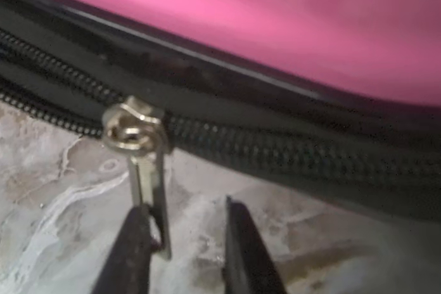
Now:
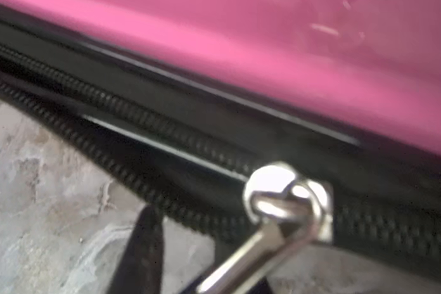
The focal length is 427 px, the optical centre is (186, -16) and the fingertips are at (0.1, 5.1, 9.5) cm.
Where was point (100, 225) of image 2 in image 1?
[60, 189]
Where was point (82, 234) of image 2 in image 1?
[42, 199]
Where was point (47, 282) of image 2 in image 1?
[8, 250]
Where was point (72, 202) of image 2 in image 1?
[31, 171]
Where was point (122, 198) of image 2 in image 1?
[82, 161]
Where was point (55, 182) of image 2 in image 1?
[13, 154]
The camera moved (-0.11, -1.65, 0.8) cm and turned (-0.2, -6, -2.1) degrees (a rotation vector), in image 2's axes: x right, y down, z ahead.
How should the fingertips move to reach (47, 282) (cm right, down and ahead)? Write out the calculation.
Same point in image 1: (8, 250)
Lens distortion: small
Corrected for the turn = (8, 250) rotated by (0.2, 6, 2.1) degrees = (50, 232)
Disparity in y = 232 - 282 = -50 px
Pixels from centre = 232 - (-16) = 248 px
Depth = (focal length * move down - pixels from centre * move ahead) / disparity = (427 * (-1.65) - 248 * 0.8) / (-50) = (-704.55 - 198.4) / (-50) = -902.95 / (-50) = 18.1 cm
Right of the camera ≈ -5.9 cm
Down from the camera ≈ 11.8 cm
From the fingertips = (right, down, depth) - fingertips = (-5.9, 11.8, 18.1) - (0.1, 5.1, 9.5) = (-6.0, 6.7, 8.6) cm
Is that point where the fingertips would close? no
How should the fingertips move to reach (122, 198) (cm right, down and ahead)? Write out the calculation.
Same point in image 1: (82, 161)
Lens distortion: small
Corrected for the turn = (82, 161) rotated by (0.2, 6, 2.1) degrees = (122, 153)
Disparity in y = 153 - 198 = -45 px
Pixels from centre = 153 - (-16) = 169 px
Depth = (focal length * move down - pixels from centre * move ahead) / disparity = (427 * (-1.65) - 169 * 0.8) / (-45) = (-704.55 - 135.2) / (-45) = -839.75 / (-45) = 18.7 cm
Right of the camera ≈ -2.8 cm
Down from the camera ≈ 8.7 cm
From the fingertips = (right, down, depth) - fingertips = (-2.8, 8.7, 18.7) - (0.1, 5.1, 9.5) = (-2.9, 3.6, 9.2) cm
Is that point where the fingertips would close? no
